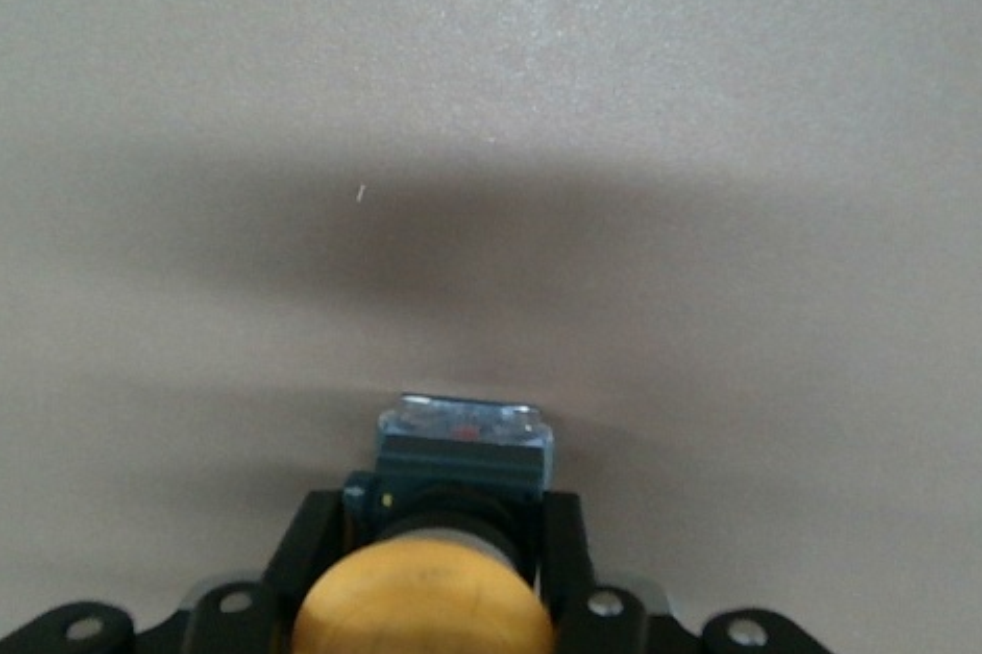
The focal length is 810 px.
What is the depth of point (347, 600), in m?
0.11
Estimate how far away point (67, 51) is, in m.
0.18
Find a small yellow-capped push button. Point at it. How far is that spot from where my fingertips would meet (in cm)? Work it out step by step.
Where the fingertips would meet: pixel (446, 542), depth ≈ 16.4 cm
Small yellow-capped push button: pixel (422, 642), depth ≈ 11.2 cm
Forward = object depth - fingertip depth = 11.2 - 16.4 = -5.2 cm
Right of the fingertips ≈ 0.0 cm
Down from the fingertips ≈ -0.5 cm
Total distance = sqrt(forward^2 + right^2 + down^2) = sqrt((-5.2)^2 + 0.0^2 + (-0.5)^2) = 5.2 cm
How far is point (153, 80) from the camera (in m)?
0.18
